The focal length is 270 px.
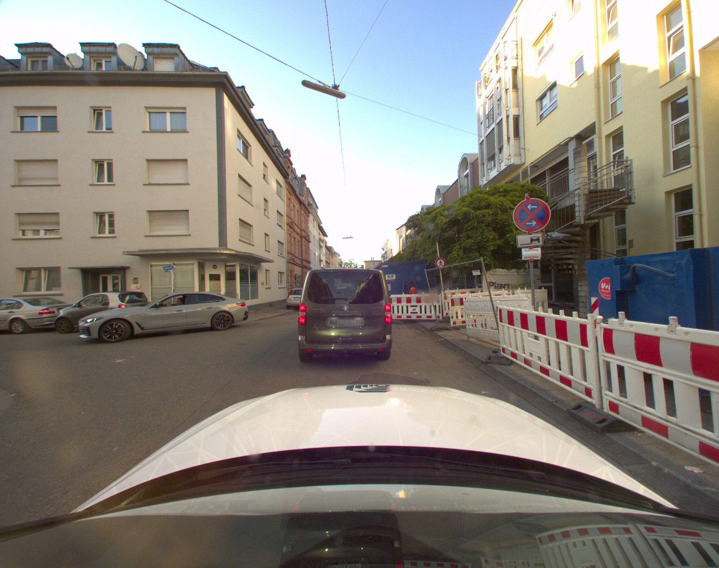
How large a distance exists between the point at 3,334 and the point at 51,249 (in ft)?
16.4

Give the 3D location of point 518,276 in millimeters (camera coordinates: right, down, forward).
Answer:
(6153, -226, 10737)

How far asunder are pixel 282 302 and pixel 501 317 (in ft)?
73.8

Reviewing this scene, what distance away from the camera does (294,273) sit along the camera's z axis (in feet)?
97.8

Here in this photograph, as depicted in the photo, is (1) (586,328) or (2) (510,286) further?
(2) (510,286)

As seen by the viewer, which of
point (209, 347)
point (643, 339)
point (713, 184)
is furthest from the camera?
point (713, 184)

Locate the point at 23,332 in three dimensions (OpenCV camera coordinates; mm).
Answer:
(-13404, 1925, 10563)

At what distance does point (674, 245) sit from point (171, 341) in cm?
1575

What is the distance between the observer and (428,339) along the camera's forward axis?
297 inches

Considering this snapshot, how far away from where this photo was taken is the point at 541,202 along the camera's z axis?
4.74 meters

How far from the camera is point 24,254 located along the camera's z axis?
45.6ft

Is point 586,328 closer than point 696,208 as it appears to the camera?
Yes

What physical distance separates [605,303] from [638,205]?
328 inches

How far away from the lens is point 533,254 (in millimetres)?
11432

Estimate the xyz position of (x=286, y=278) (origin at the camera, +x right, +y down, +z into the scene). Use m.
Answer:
(-7.65, -0.34, 26.49)

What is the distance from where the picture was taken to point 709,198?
24.8ft

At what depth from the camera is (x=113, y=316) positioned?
804cm

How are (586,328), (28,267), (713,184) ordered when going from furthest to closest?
(28,267), (713,184), (586,328)

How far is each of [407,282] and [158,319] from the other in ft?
29.8

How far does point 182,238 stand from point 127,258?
3053 millimetres

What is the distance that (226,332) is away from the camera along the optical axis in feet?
30.2

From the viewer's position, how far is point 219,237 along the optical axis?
47.0 feet
